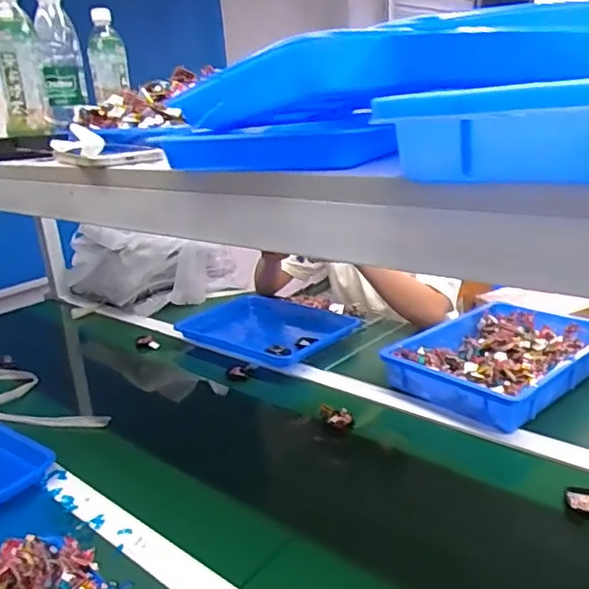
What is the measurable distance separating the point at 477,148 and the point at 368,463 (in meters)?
1.140

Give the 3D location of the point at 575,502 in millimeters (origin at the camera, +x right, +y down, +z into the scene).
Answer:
(315, 232, 639)

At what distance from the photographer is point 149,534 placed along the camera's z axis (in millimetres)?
646

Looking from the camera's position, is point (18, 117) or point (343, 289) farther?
point (343, 289)

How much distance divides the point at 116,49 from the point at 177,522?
2.605ft

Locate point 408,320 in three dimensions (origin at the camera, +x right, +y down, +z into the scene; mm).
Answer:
(233, 53, 1165)

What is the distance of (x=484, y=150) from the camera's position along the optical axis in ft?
0.877

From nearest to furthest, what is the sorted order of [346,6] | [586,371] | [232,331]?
[586,371], [232,331], [346,6]

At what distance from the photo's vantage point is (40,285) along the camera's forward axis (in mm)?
2021

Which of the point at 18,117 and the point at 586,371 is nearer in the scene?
the point at 18,117

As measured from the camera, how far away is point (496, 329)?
1.006m

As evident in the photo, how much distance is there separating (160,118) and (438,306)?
685 millimetres

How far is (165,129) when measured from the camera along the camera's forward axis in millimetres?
642

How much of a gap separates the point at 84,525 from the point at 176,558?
13.6cm

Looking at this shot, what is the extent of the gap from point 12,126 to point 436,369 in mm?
692

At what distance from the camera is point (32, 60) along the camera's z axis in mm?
747

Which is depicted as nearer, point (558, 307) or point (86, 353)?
point (86, 353)

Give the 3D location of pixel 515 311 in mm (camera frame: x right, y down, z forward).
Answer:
(417, 32, 1078)

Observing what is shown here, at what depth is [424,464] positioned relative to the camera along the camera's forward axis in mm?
1251

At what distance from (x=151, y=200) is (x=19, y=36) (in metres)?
0.418

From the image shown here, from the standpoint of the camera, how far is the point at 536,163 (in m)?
0.260

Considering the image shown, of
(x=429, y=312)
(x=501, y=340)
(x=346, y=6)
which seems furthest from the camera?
(x=346, y=6)

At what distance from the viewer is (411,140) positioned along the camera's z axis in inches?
11.28
